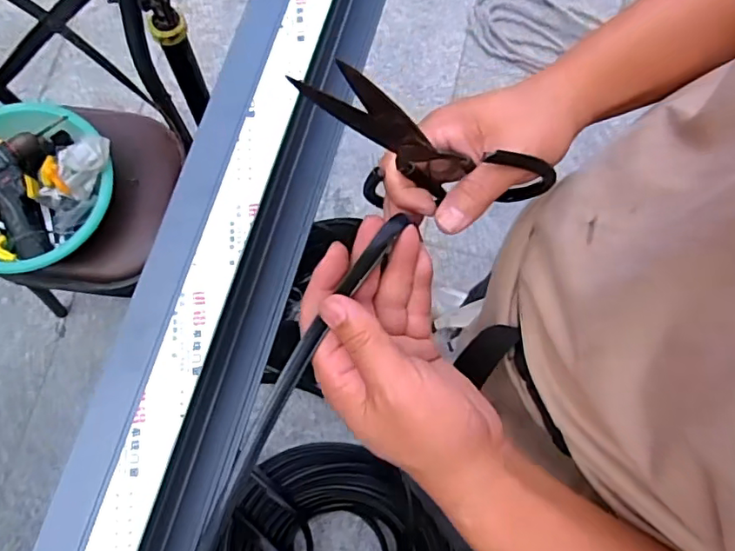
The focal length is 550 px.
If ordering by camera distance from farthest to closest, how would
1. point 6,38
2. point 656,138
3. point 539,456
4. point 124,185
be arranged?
point 6,38 > point 124,185 > point 539,456 > point 656,138

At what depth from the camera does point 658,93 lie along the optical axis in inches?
15.47

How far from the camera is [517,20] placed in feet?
5.501

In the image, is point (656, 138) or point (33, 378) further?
point (33, 378)

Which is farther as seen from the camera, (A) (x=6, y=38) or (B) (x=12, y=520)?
(A) (x=6, y=38)

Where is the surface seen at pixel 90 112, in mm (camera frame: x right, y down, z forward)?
(-551, -323, 1071)

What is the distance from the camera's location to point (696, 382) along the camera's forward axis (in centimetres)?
24.4

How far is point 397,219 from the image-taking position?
340mm

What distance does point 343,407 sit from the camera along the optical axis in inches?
12.38

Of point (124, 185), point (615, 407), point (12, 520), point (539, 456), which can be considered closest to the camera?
point (615, 407)

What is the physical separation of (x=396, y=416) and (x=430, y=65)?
1.511 metres

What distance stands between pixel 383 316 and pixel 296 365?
64 millimetres

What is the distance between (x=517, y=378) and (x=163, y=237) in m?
0.273

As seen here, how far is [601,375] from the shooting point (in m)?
0.297

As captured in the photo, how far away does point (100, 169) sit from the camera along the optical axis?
3.062ft

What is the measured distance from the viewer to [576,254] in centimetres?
33.7

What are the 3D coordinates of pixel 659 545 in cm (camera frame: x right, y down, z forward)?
(16.3, 15.2, 31.2)

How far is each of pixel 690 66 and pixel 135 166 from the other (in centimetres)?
94.6

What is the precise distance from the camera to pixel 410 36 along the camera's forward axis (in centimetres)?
164.3

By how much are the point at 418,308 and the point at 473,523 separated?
0.130 meters

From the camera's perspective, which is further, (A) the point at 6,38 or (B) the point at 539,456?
(A) the point at 6,38

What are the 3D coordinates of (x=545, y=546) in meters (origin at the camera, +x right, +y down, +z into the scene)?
(0.098, 0.150, 0.304)

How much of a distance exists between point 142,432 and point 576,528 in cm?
24.3
